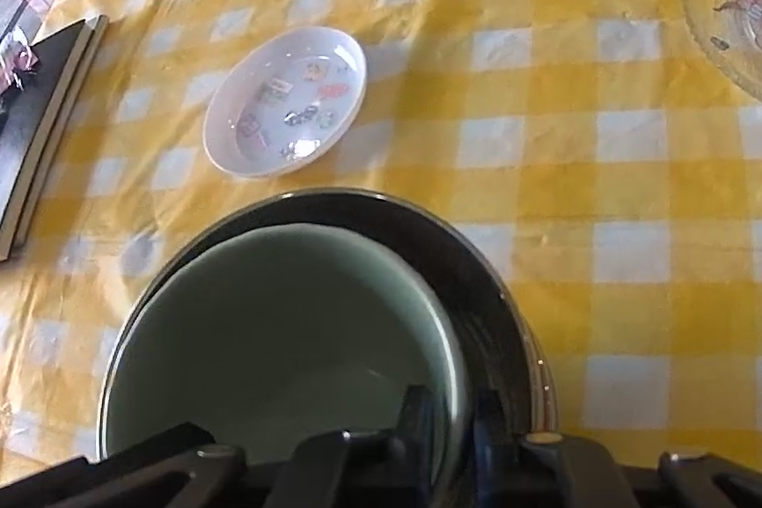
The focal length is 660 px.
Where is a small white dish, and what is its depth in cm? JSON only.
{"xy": [294, 93], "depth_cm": 34.4}
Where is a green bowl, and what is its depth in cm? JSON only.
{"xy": [294, 332], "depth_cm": 16.9}
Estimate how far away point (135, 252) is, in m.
0.334
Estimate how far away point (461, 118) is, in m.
0.306
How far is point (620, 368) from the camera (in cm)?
23.4
